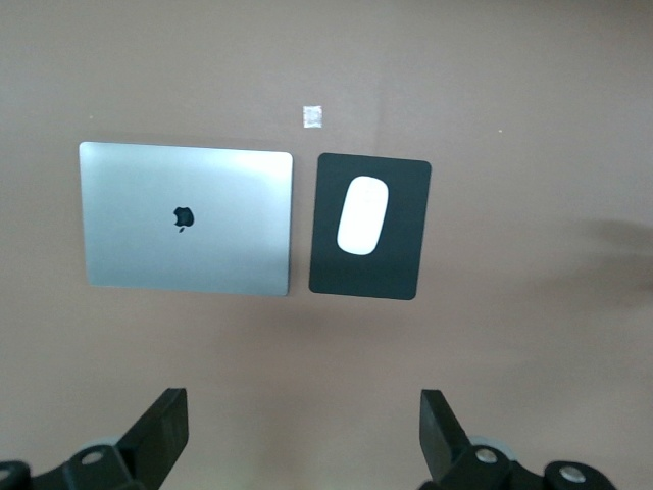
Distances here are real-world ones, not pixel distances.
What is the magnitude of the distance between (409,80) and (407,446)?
1.878ft

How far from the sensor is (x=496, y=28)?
1.738 ft

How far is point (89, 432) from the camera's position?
0.656 meters

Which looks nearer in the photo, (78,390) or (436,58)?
(436,58)

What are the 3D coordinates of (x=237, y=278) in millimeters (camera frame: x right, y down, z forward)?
(-139, 43, 594)

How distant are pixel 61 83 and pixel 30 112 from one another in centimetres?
6.4

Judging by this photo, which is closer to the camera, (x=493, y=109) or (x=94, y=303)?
(x=493, y=109)

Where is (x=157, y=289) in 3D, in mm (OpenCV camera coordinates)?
(-263, 61, 603)

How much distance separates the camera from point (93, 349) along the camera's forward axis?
0.628 m

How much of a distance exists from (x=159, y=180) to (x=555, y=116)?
568 millimetres

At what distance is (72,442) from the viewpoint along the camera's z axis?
25.99 inches

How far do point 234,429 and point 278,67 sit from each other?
1.855 ft

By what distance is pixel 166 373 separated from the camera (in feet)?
2.077

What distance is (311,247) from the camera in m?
0.591

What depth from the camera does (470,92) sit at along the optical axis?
1.792 feet

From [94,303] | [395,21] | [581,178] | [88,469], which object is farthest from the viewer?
[94,303]

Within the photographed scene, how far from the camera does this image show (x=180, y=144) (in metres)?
0.565

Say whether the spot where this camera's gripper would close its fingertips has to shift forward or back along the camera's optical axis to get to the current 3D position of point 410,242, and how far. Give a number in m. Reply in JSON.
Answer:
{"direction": "forward", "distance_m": 0.423}

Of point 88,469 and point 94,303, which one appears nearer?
point 88,469

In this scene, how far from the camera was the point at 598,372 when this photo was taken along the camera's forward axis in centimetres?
62.3

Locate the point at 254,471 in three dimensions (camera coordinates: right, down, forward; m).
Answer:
(-0.127, 0.376, 0.666)

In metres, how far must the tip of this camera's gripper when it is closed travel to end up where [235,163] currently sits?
0.454

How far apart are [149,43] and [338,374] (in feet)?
1.824

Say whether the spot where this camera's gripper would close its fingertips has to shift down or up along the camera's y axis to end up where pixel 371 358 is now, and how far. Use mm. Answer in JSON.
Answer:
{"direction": "down", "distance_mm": 110}

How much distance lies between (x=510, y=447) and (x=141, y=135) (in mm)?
759

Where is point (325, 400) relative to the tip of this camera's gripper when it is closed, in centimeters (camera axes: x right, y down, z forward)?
(0.4, 18.2, 47.5)

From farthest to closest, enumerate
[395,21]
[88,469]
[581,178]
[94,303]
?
[94,303] > [581,178] > [395,21] > [88,469]
